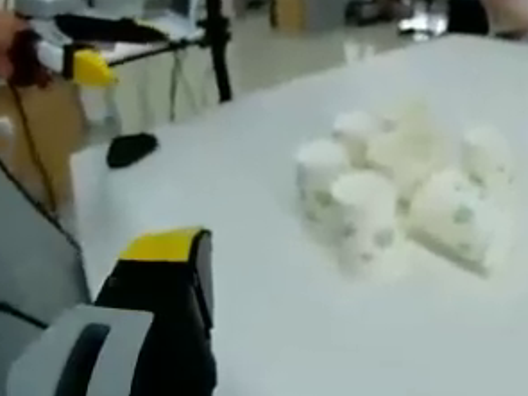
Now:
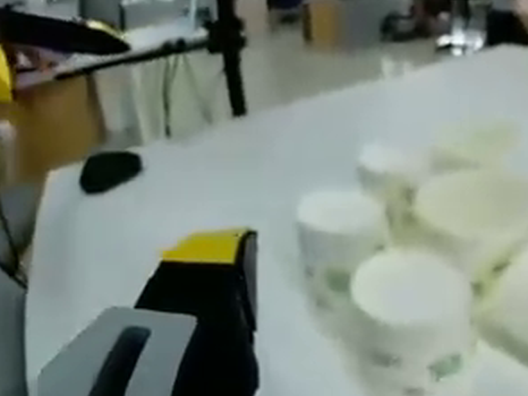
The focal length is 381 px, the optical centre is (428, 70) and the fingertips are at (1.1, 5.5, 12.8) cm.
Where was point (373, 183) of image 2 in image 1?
[349, 154]
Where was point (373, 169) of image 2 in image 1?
[347, 142]
